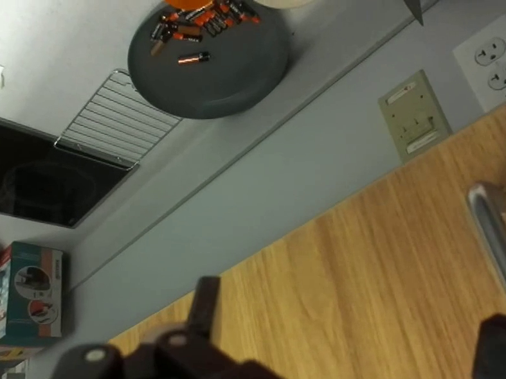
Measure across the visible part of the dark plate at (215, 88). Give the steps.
Real size ≈ 25.8 cm
Opposite edges: (129, 67), (288, 55)
Apparent size = √((288 - 129)² + (67 - 55)²) = 159 px
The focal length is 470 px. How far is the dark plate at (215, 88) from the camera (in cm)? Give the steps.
Distance from the camera = focal length · real size / apparent size = 470 · 25.8 / 159 = 76.3 cm
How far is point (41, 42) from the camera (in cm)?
70.5
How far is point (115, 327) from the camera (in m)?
1.075
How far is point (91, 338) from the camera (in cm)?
113.9
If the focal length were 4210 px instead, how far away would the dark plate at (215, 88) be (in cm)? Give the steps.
Distance from the camera = focal length · real size / apparent size = 4210 · 25.8 / 159 = 683.1 cm
